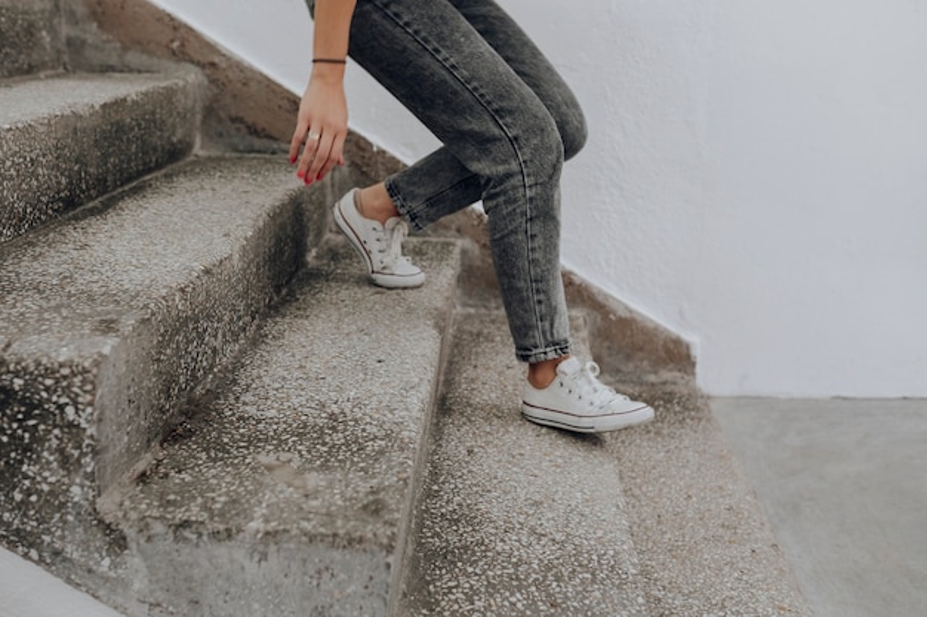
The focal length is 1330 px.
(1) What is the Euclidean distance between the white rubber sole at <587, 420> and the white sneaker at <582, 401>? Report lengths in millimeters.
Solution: 41
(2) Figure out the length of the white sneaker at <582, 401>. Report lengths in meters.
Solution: 0.259
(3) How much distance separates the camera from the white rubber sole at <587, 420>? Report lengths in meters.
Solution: 2.660
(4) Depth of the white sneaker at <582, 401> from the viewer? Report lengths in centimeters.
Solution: 265.3
